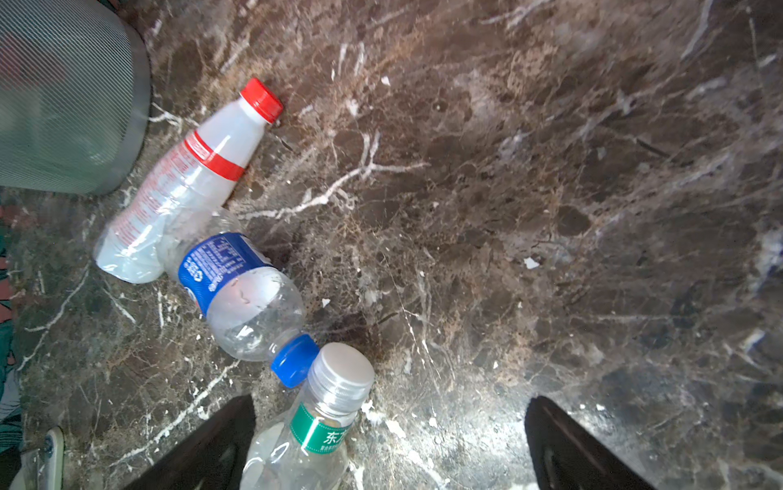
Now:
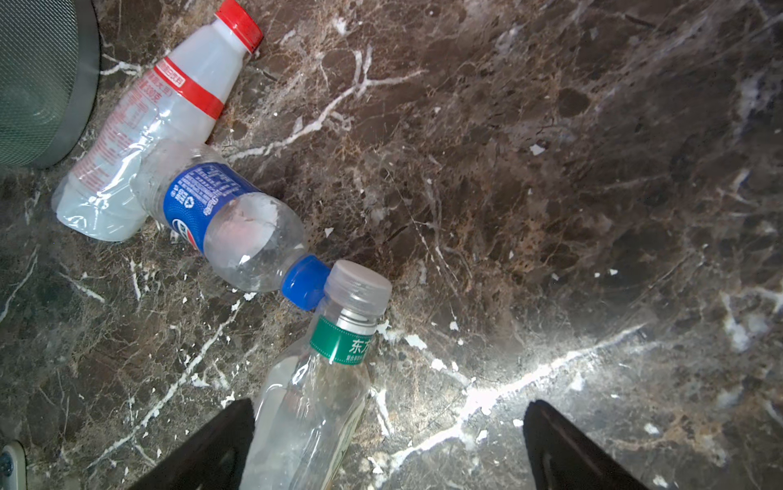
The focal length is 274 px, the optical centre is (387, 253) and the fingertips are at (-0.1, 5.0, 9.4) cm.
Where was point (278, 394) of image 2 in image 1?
[257, 468]
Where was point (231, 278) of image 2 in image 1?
[228, 348]
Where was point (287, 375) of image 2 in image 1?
[267, 451]
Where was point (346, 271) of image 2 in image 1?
[327, 365]
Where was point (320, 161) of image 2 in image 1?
[323, 233]
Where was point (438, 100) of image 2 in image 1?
[437, 195]
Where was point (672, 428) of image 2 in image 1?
out of view
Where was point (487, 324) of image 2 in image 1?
[465, 429]
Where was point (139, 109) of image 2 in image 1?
[168, 178]
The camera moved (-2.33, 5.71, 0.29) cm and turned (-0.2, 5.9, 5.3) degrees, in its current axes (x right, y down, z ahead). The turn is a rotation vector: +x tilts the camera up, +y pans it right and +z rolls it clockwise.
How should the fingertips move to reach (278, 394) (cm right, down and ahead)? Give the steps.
Match in image 1: (257, 468)
Lens distortion: small
With the camera's turn undone = (257, 468) rotated by (0.2, -5.9, -5.3) degrees = (243, 491)
Shift in y = 491 - 394 = 97 px
Pixels from centre = 491 - 253 = 238 px
Depth = (focal length * move down - pixels from centre * move ahead) / shift = (274 * 5.71 - 238 * 0.29) / 97 = (1564.54 - 69.02) / 97 = 1495.52 / 97 = 15.4 cm
Right of the camera: about -6.1 cm
Down from the camera: about 7.4 cm
From the fingertips = (right, down, depth) - fingertips = (-6.1, 7.4, 15.4) - (-0.1, 5.0, 9.4) = (-6.0, 2.4, 6.0) cm
Between the fingers? no
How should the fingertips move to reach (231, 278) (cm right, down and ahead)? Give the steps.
Match in image 1: (228, 348)
Lens distortion: small
With the camera's turn undone = (228, 348) rotated by (0.2, -5.9, -5.3) degrees = (198, 370)
Shift in y = 370 - 278 = 92 px
Pixels from centre = 370 - 253 = 117 px
Depth = (focal length * move down - pixels from centre * move ahead) / shift = (274 * 5.71 - 117 * 0.29) / 92 = (1564.54 - 33.93) / 92 = 1530.61 / 92 = 16.6 cm
Right of the camera = (x - centre x) * depth / focal length = (231 - 387) * 16.6 / 274 = -9.5 cm
Down from the camera = (y - centre y) * depth / focal length = (278 - 253) * 16.6 / 274 = 1.5 cm
From the fingertips = (right, down, depth) - fingertips = (-9.5, 1.5, 16.6) - (-0.1, 5.0, 9.4) = (-9.4, -3.5, 7.2) cm
Between the fingers? no
